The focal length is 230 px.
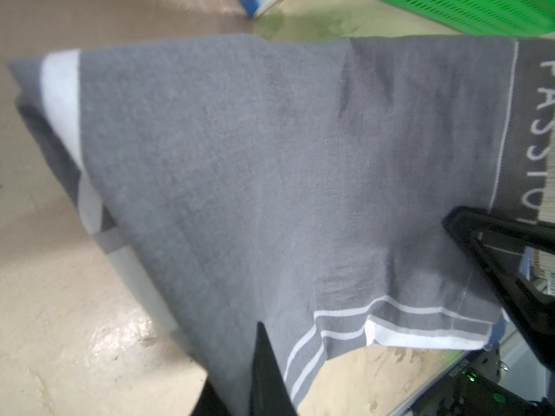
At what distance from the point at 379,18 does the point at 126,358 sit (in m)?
0.347

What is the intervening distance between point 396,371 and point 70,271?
356 mm

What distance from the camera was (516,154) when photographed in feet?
0.527

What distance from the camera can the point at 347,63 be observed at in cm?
16.2

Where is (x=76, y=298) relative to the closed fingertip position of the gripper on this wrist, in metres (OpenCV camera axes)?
(-0.109, 0.004, 0.032)

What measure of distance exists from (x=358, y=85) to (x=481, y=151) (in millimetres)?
86

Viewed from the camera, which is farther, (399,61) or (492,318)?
(492,318)

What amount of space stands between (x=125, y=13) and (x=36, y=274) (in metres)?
0.155

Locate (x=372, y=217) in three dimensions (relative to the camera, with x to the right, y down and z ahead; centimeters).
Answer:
(6.9, 0.6, 18.5)

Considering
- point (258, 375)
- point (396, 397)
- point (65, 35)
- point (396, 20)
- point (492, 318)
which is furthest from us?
point (396, 397)

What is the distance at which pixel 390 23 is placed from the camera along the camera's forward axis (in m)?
0.246

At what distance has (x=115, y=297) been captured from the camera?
13.9 cm

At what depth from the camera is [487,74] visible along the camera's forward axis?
0.158m

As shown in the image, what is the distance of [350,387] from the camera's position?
10.56 inches

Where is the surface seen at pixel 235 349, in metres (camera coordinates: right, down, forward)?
(-0.013, 0.040, 0.070)

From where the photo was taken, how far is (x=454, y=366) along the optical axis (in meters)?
0.377

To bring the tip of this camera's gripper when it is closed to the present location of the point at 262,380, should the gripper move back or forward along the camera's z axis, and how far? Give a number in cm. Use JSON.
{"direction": "back", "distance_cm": 2.7}

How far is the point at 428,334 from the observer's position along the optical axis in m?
0.201

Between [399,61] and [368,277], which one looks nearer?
[399,61]

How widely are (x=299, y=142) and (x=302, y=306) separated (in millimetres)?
110

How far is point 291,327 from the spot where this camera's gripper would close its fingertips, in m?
0.077

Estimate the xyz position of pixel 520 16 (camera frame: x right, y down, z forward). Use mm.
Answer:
(252, -189, 278)

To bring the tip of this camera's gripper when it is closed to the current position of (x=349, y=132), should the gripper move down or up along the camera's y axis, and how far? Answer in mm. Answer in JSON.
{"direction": "up", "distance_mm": 96}

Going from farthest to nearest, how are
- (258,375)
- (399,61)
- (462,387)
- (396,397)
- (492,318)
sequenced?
1. (462,387)
2. (396,397)
3. (492,318)
4. (399,61)
5. (258,375)

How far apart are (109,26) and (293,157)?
13.3 cm

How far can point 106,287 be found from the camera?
0.446 feet

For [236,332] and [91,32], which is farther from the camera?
[91,32]
